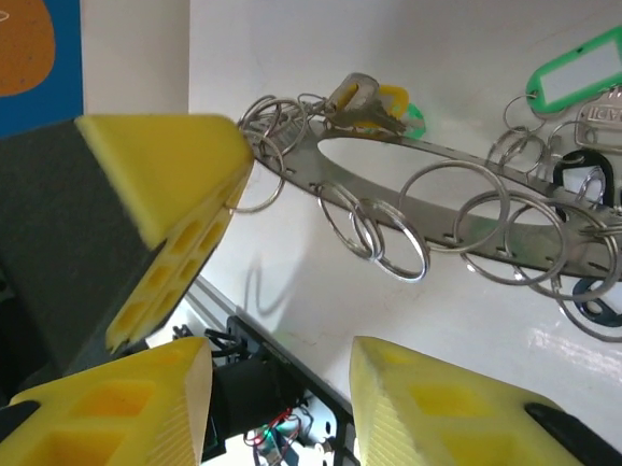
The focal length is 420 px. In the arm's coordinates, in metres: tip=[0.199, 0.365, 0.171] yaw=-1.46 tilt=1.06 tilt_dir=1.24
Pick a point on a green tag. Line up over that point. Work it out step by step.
Green tag: at (582, 73)
Where the gripper would land: (596, 275)
Gap right in the image ≈ -0.011 m
Gap up in the image ≈ 0.084 m
Image right, in the arm's axes = (cos(yaw), sin(yaw)) = (cos(-1.46), sin(-1.46)) = (0.111, -0.994)
Image up, in the arm's axes = (-sin(yaw), cos(yaw)) = (0.994, 0.111)
Move = gap right * image right + gap up * image up = -0.011 * (0.111, -0.994) + 0.084 * (0.994, 0.111) = (0.082, 0.020) m
Target = tip + move = (0.199, 0.365) + (0.082, 0.020) = (0.281, 0.385) m
Length of the move = sqrt(0.082^2 + 0.020^2) = 0.084 m
Lined up before the move (within 0.02 m)? 0.084 >= 0.02, so no
